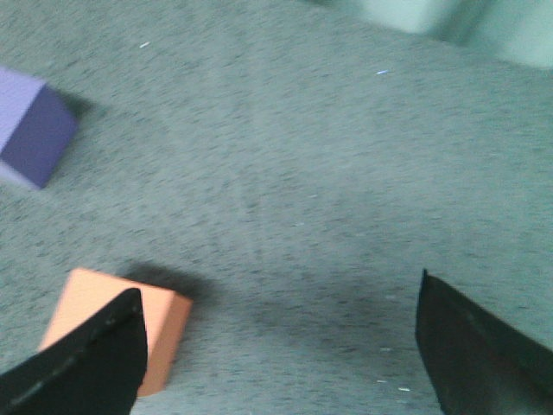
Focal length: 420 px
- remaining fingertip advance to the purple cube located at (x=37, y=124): 0.197 meters
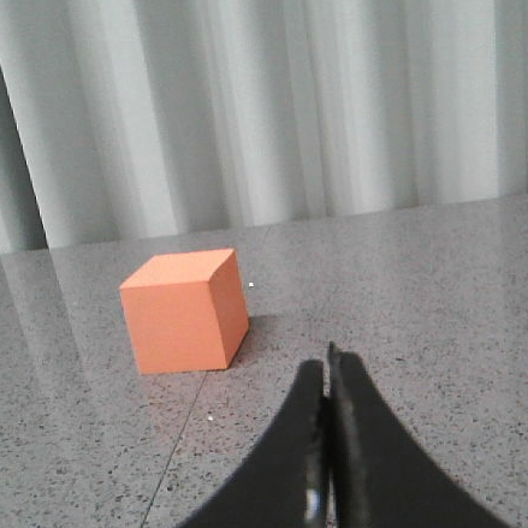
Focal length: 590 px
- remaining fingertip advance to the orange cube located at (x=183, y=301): 0.237 meters
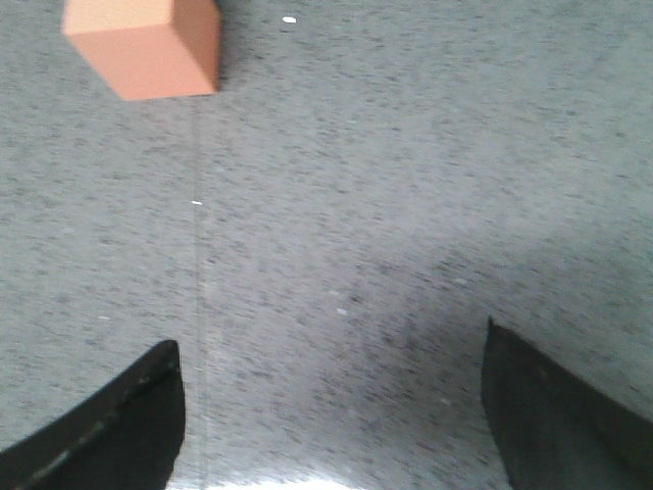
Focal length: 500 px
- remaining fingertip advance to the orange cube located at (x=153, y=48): 0.193 meters
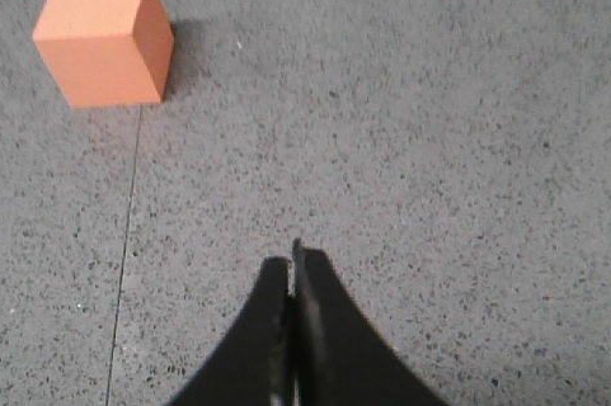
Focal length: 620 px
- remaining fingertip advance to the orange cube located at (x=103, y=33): 0.258 meters
